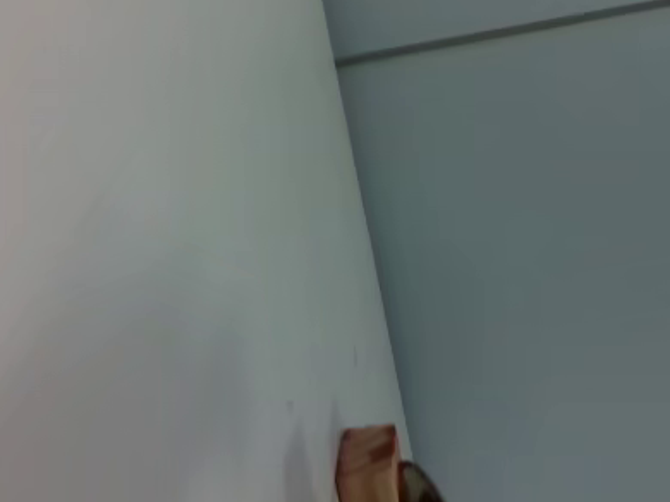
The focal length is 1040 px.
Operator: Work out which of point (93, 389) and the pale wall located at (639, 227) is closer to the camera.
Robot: Point (93, 389)
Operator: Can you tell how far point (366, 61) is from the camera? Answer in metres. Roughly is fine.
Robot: 0.51 m
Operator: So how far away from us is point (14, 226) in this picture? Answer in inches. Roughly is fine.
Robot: 4 in
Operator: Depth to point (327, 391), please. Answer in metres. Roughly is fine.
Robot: 0.30 m
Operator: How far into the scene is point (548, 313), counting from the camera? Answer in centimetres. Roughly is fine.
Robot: 54 cm
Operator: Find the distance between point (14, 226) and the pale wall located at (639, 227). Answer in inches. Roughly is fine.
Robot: 18 in
